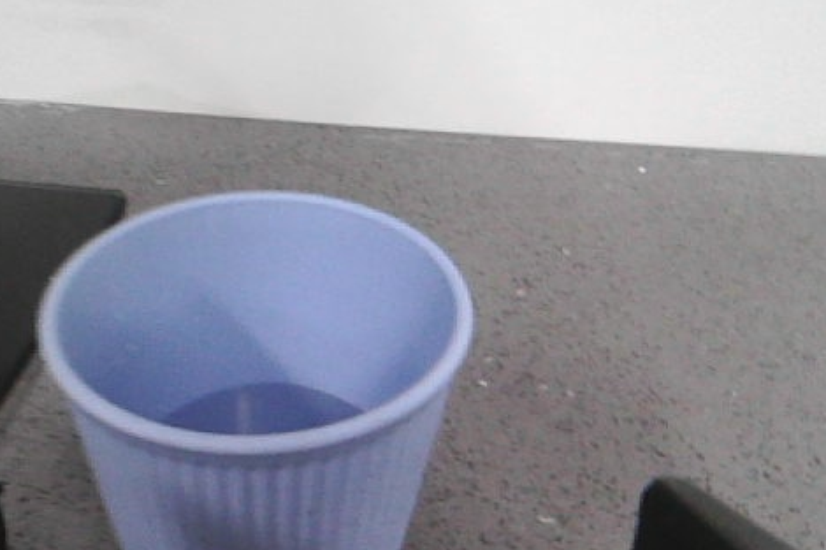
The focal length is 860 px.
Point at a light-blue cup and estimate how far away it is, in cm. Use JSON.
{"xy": [252, 352], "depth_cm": 21.4}
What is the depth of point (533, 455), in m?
0.283
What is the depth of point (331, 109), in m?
0.468
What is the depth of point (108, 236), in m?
0.185
